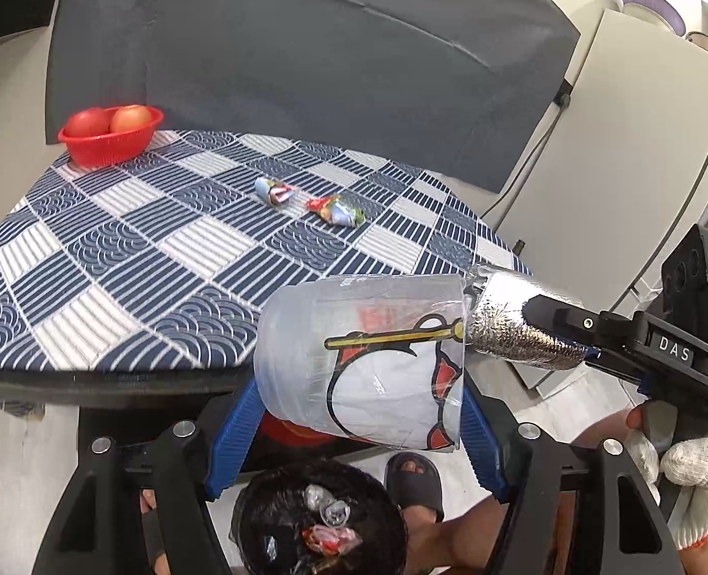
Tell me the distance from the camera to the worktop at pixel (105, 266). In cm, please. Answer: 21.1
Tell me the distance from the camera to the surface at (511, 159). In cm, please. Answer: 76.0
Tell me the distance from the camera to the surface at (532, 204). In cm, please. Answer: 82.1
